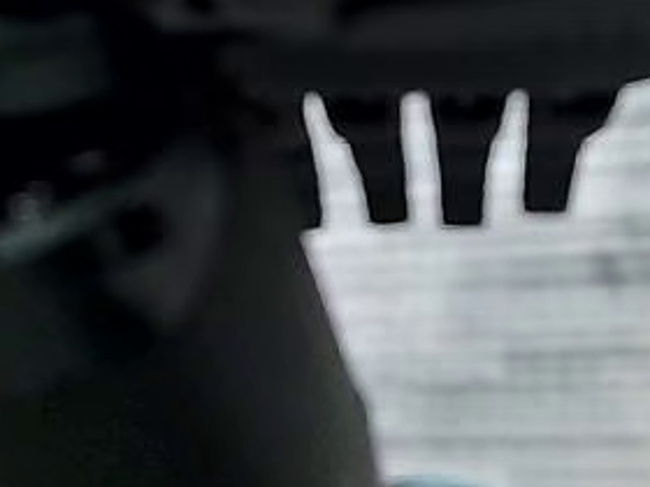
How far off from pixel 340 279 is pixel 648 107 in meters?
0.322

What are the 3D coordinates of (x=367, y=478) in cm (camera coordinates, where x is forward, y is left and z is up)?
(9.7, -0.6, -3.2)

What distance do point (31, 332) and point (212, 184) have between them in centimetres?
2.1

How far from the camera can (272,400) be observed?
0.081 metres

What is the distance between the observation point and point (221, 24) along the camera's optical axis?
61 millimetres

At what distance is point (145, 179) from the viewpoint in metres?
0.068

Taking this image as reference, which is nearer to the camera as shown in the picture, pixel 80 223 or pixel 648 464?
pixel 80 223

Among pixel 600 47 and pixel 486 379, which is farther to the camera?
pixel 486 379

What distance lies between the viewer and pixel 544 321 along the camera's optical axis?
1.865ft

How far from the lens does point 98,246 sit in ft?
0.224

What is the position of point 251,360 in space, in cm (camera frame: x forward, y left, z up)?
(7.8, 0.8, -1.3)

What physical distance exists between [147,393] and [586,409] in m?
0.528

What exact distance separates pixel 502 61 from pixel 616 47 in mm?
10

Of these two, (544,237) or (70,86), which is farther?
(544,237)

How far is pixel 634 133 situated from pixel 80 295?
606mm

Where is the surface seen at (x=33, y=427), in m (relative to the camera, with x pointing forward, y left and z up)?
(0.075, 0.028, -0.018)

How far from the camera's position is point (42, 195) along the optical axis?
0.229 feet

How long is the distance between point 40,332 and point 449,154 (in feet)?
0.276

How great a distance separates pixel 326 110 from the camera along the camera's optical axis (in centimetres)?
11.5

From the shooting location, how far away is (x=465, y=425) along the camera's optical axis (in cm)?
56.9

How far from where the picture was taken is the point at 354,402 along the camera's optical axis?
0.097 m
